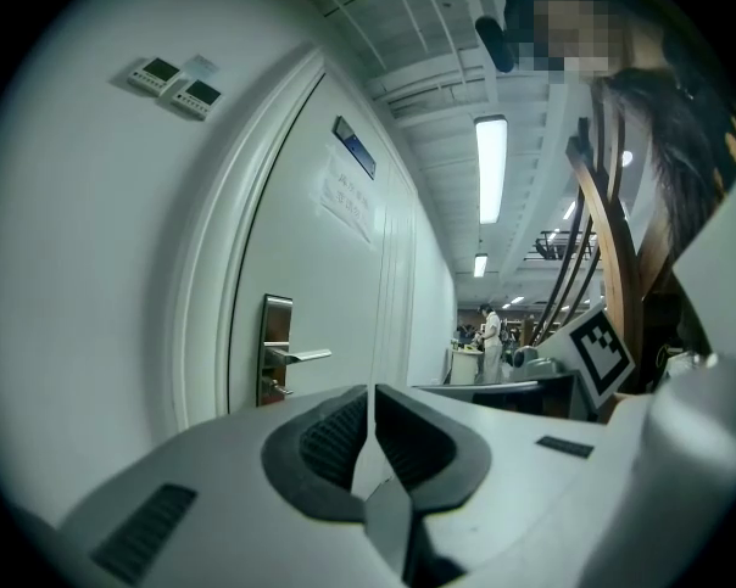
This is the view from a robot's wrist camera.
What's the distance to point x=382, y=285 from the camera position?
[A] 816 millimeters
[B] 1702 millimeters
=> [A] 816 millimeters
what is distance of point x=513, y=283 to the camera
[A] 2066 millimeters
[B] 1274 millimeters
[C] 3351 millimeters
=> [C] 3351 millimeters
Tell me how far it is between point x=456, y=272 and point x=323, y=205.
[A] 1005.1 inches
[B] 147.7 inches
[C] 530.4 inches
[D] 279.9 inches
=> [B] 147.7 inches
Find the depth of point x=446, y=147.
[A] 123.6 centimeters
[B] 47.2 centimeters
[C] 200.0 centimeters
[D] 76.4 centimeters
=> [A] 123.6 centimeters
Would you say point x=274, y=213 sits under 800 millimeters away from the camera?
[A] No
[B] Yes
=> [B] Yes
